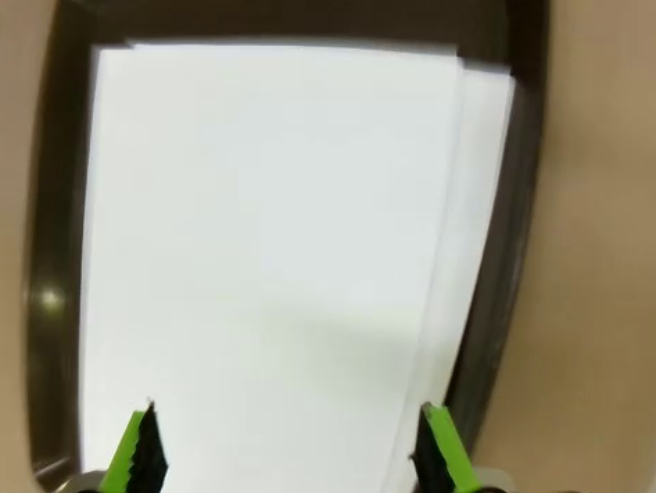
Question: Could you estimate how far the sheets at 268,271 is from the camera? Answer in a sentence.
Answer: In this image, the depth of the sheets at 268,271 is roughly 9.9 inches.

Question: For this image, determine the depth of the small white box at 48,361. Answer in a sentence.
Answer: I can't answer that: there isn't a small white box in the photo.

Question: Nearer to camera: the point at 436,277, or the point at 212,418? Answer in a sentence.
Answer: Between the point at 436,277 and the point at 212,418, the one more in the foreground is the point at 436,277.

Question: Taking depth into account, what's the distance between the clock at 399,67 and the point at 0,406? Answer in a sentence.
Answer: I don't see the clock anywhere in the frame.

